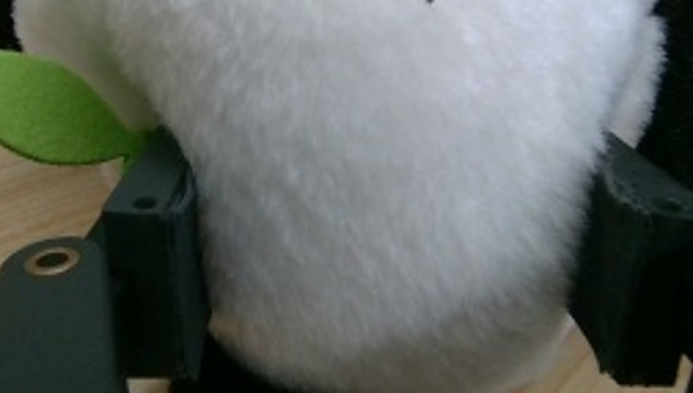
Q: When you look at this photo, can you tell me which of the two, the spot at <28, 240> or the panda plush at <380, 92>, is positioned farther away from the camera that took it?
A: spot at <28, 240>
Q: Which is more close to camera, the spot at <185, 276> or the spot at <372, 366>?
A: spot at <185, 276>
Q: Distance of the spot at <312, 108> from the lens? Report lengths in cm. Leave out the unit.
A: 9.0
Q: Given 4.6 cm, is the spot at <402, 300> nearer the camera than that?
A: no
